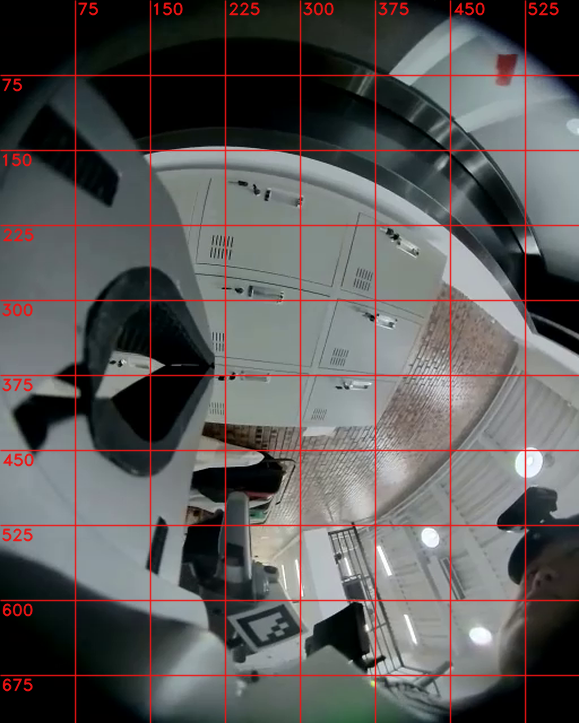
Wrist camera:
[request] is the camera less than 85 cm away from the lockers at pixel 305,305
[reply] Yes
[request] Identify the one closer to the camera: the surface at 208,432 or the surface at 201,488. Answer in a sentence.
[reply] Between the surface at 208,432 and the surface at 201,488, the one more in the foreground is the surface at 201,488.
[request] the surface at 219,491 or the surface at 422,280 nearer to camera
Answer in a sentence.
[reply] The nearer to the camera, of the surface at 219,491 and the surface at 422,280, is the surface at 422,280.
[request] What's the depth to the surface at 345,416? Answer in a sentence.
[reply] Along the camera's viewing axis, the surface at 345,416 is 79.0 cm out.
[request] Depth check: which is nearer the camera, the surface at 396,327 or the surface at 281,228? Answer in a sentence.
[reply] Looking at the surface at 396,327 and the surface at 281,228, the camera sits closer to the surface at 281,228.
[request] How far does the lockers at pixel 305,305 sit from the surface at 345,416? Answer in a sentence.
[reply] The segment joining the surface at 345,416 and the lockers at pixel 305,305 has a length of 56.0 cm.
